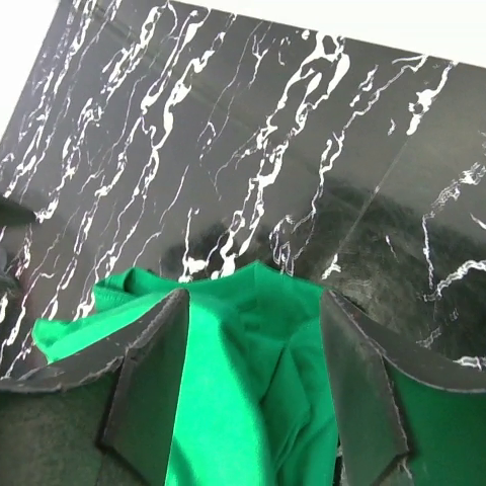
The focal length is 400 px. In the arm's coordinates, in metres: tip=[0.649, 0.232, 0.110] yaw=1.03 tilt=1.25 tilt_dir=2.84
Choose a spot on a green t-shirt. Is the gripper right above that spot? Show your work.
Green t-shirt: at (255, 417)
Spot straight below the gripper: (349, 321)
Offset right in the image ≈ -0.031 m
Offset up in the image ≈ -0.047 m
Image right, in the arm's axes = (cos(yaw), sin(yaw)) = (cos(1.03), sin(1.03)) = (0.515, 0.857)
Image up, in the arm's axes = (-sin(yaw), cos(yaw)) = (-0.857, 0.515)
Move = offset right × image right + offset up × image up = -0.031 × (0.515, 0.857) + (-0.047) × (-0.857, 0.515) = (0.024, -0.051) m
Goal = tip + move = (0.649, 0.232) + (0.024, -0.051) = (0.673, 0.181) m
Distance to move = √(0.024² + (-0.051)²) = 0.056 m
Lined up (within 0.02 m)? 0.056 ≥ 0.02, so no
